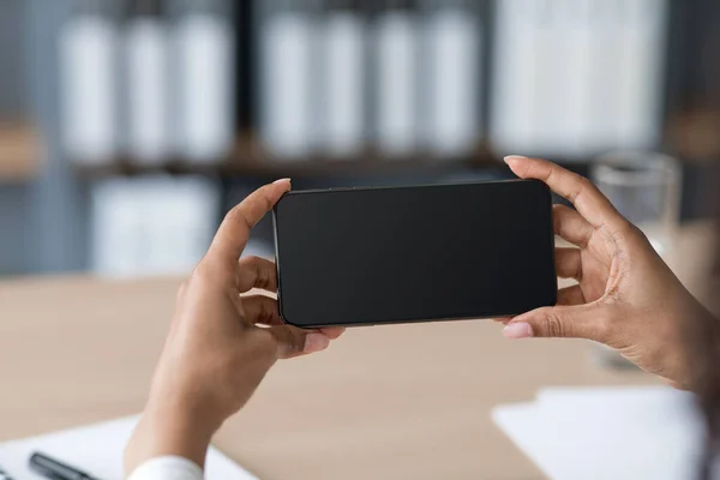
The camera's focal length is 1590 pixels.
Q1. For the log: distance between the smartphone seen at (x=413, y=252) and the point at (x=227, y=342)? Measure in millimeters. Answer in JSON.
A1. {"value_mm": 131}

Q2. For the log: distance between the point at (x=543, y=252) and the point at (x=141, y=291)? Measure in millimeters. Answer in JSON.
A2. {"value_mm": 372}

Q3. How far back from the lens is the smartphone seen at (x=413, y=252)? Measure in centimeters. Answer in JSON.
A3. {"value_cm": 86}

